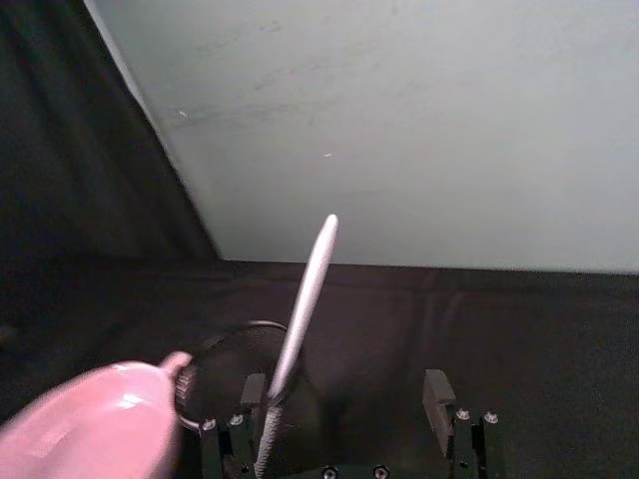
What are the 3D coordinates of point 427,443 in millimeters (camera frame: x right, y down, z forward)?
(79, 148, 284)

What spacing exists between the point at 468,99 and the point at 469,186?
0.151 m

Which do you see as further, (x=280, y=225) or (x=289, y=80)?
(x=280, y=225)

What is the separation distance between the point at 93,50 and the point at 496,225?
0.875 m

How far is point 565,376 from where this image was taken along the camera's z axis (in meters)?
0.289

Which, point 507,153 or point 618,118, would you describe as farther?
point 507,153

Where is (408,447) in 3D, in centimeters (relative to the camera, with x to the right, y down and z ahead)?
(6.5, 15.1, 28.4)

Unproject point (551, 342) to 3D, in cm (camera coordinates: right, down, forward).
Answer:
(18.9, 8.3, 31.6)

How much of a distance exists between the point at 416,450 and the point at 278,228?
706mm

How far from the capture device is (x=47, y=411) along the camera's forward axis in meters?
0.336

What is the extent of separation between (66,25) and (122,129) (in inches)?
8.42

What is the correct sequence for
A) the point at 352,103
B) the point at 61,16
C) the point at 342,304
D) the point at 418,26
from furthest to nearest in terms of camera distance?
the point at 61,16 → the point at 352,103 → the point at 418,26 → the point at 342,304

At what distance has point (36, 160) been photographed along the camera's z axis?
2.646 ft

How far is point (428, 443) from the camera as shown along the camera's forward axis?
28.4cm

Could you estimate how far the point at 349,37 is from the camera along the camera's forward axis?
633 mm

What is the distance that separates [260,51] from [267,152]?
0.198 metres

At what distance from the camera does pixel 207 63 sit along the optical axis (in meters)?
0.767

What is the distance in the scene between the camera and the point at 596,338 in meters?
0.307

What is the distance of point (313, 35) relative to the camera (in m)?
0.655

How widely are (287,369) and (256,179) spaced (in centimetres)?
68.3

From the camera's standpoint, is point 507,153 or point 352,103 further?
point 352,103

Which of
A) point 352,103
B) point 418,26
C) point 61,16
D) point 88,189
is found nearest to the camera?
point 418,26

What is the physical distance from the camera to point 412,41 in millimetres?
599
